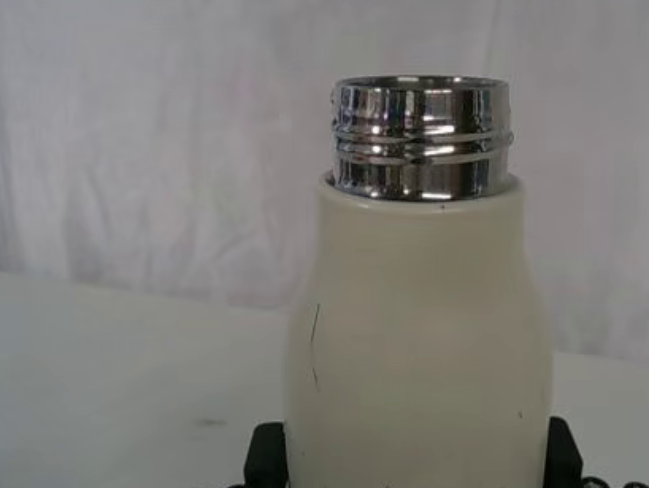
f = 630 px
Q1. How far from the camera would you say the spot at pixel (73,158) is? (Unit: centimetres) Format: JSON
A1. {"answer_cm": 68.4}

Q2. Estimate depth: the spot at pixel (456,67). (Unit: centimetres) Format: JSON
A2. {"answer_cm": 49.8}

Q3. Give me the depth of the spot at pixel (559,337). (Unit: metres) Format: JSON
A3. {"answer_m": 0.538}

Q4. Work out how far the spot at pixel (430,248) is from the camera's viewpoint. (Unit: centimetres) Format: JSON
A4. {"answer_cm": 13.1}

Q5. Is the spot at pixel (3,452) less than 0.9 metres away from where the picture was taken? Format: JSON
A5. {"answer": true}

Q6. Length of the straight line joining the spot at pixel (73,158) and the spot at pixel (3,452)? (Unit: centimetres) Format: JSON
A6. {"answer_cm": 36.9}

